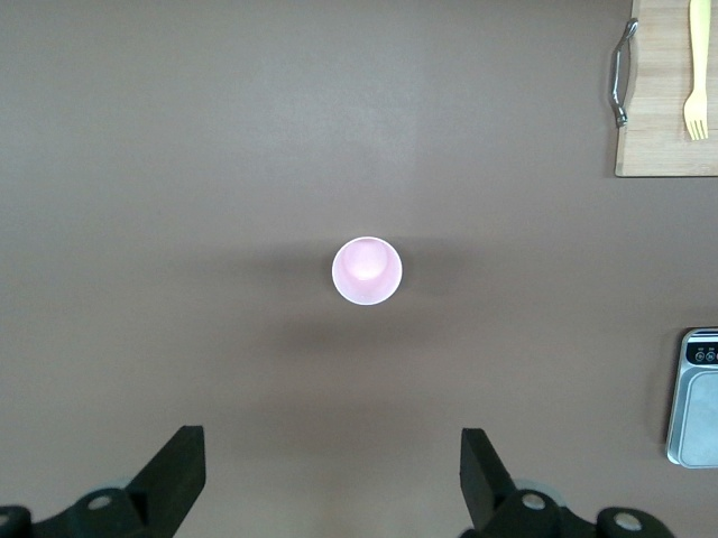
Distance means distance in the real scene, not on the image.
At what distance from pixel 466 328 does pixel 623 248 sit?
0.746ft

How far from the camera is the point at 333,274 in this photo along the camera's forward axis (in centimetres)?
50.3

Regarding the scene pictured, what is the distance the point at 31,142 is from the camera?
50.7 cm

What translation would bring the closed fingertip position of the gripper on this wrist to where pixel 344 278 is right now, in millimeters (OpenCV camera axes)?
(-11, -57, 379)

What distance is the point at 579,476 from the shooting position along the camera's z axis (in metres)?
0.630

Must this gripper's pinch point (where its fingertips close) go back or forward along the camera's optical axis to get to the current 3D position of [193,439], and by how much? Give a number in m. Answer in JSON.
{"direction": "back", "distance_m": 0.024}

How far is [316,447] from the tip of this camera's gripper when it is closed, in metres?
0.481

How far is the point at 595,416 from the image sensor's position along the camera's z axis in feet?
2.001

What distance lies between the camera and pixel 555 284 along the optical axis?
1.856 feet

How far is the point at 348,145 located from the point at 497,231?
0.215m

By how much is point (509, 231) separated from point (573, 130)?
0.142 metres

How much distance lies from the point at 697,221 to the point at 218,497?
2.457 feet

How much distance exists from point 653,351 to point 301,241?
0.500 meters

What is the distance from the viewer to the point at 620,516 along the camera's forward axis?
97 mm

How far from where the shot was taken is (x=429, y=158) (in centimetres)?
52.6

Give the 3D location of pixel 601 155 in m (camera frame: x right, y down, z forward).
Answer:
(0.295, -0.146, 0.532)

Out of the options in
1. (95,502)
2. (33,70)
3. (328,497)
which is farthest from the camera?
(328,497)

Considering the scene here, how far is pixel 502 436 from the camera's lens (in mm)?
612

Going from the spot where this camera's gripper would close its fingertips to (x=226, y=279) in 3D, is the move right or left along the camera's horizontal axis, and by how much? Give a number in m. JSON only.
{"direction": "left", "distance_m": 0.162}

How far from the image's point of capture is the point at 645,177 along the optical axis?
54.0cm

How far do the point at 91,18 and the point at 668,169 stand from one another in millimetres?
700

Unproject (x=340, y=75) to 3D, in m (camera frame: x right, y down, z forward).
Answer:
(-0.026, -0.230, 0.503)

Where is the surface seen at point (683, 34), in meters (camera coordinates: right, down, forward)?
(0.371, -0.277, 0.499)

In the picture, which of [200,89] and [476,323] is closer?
[200,89]

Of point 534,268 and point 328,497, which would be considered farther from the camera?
point 328,497

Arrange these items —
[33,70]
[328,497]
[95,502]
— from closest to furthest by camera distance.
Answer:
1. [95,502]
2. [33,70]
3. [328,497]
